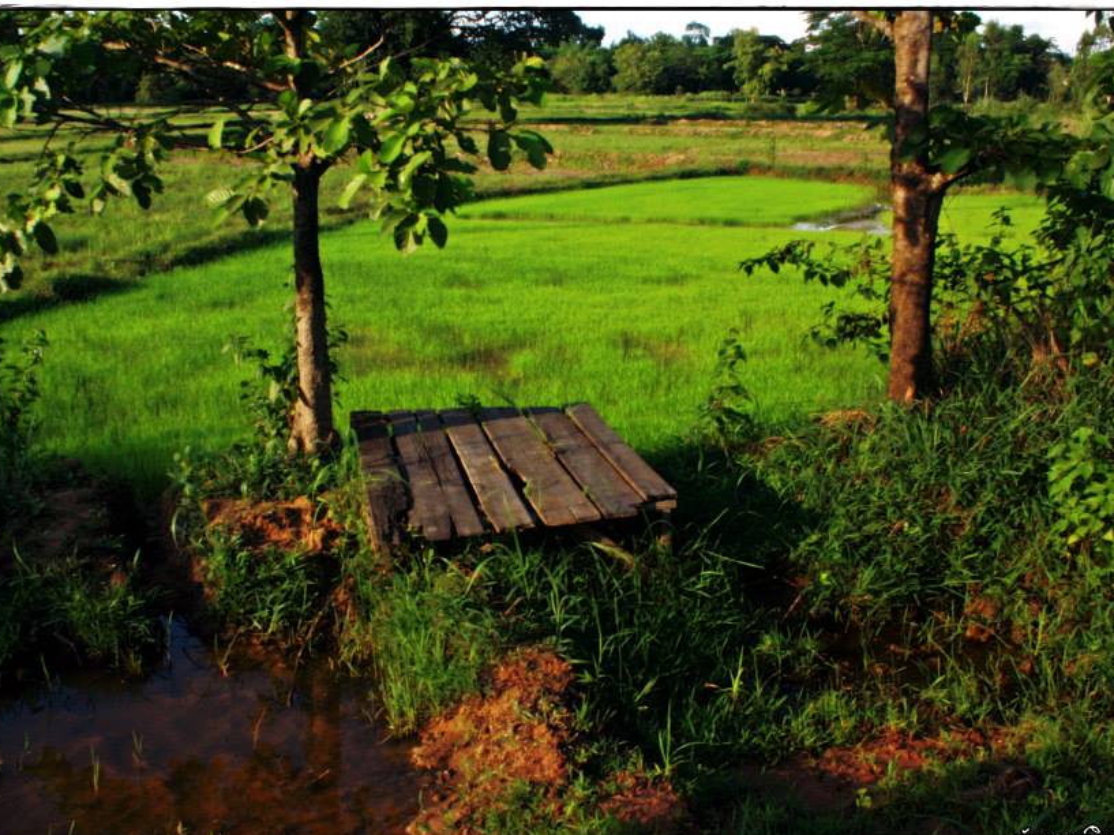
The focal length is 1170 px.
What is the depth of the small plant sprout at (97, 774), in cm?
355.6
